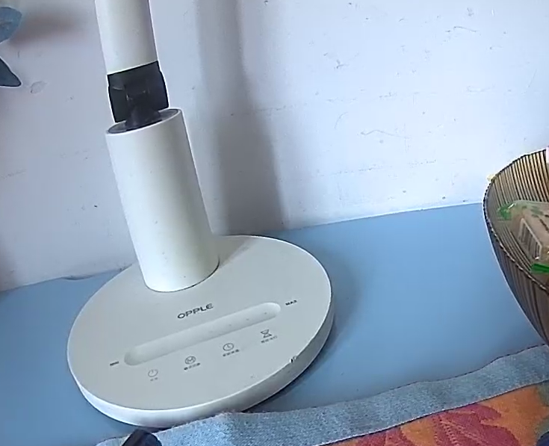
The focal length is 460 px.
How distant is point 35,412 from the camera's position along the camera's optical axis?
216 millimetres

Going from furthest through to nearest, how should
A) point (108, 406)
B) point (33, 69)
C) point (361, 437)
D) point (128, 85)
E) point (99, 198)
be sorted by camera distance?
point (99, 198)
point (33, 69)
point (128, 85)
point (108, 406)
point (361, 437)

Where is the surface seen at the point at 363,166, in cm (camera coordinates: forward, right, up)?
(33.6, 6.4, 4.3)

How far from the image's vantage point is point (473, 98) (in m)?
0.317

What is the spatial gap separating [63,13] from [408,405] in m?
0.311

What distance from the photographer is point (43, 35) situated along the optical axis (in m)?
0.270

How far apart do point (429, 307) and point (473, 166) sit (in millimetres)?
150

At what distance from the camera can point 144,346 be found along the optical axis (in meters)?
0.238

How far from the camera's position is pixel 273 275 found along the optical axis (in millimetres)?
273

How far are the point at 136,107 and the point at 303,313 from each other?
0.480ft

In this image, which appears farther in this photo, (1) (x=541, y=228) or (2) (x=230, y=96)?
(2) (x=230, y=96)

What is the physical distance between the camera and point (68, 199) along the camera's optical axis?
12.74 inches

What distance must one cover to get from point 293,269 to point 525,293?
0.146 metres

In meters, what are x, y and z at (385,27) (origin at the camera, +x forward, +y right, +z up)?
(0.292, 0.071, 0.137)

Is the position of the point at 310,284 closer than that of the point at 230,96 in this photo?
Yes

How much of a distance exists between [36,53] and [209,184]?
0.529 ft

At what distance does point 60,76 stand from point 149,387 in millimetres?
215

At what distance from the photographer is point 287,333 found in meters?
0.226

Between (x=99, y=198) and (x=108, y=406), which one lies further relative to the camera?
(x=99, y=198)

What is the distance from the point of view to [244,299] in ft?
0.841

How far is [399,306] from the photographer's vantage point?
252 millimetres

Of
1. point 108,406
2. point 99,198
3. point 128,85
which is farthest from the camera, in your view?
point 99,198

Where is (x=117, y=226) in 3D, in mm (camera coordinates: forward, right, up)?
(338, -119, 0)
